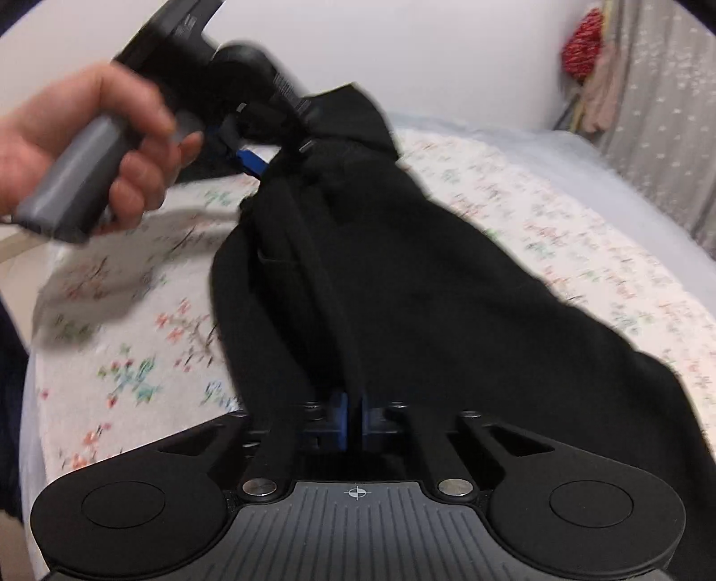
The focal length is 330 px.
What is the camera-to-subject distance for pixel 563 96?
1602 mm

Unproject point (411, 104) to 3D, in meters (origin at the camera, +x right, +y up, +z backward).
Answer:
(0.217, 0.923, -1.291)

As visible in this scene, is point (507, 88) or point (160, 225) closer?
point (160, 225)

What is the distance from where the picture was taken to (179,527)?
0.04 metres

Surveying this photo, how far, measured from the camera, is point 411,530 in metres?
0.04

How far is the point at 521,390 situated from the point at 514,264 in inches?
3.83

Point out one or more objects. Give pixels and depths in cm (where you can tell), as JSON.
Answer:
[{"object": "black pants", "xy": [403, 268]}, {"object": "floral bedspread", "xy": [134, 348], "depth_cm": 14.5}]

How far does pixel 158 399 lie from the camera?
0.13m

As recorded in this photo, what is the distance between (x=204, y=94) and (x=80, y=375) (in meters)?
0.18

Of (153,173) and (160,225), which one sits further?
(160,225)

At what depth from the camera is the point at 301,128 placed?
18.5 cm

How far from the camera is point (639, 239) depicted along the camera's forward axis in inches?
11.18

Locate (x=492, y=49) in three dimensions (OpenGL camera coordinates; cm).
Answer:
(64.7, 130.3, -120.4)

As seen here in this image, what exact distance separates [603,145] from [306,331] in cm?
238.9

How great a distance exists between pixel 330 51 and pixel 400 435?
135.3 cm

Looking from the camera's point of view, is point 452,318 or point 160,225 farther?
point 160,225

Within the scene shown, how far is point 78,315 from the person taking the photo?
149 mm

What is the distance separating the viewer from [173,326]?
0.16 meters
